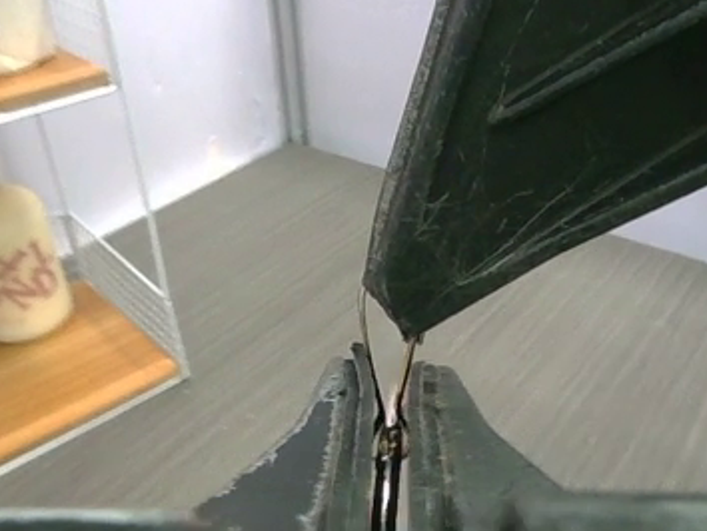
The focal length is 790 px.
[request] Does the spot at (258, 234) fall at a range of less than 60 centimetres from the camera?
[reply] No.
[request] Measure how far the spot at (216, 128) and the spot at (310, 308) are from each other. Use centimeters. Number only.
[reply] 34.9
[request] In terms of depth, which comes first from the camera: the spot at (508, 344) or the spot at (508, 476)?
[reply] spot at (508, 476)
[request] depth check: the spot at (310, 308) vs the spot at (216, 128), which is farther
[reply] spot at (216, 128)
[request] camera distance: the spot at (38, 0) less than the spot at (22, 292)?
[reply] Yes.
